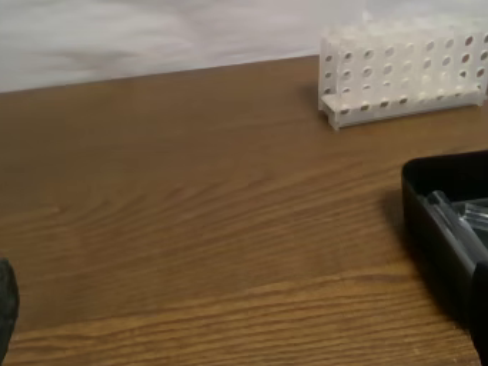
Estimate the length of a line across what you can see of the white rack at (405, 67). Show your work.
Real size ≈ 9.8 cm
Edge pixels: (400, 21), (415, 111)
Size in the image = √((415 − 400)² + (111 − 21)²) = 91 px
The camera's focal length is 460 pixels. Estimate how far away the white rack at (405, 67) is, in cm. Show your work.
Distance from the camera = focal length × real size / size in the image = 460 × 9.8 / 91 = 49.5 cm
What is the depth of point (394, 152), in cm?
44.0
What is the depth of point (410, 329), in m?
0.278
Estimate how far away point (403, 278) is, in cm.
31.2
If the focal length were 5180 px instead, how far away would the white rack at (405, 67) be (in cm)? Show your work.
Distance from the camera = focal length × real size / size in the image = 5180 × 9.8 / 91 = 557.8 cm
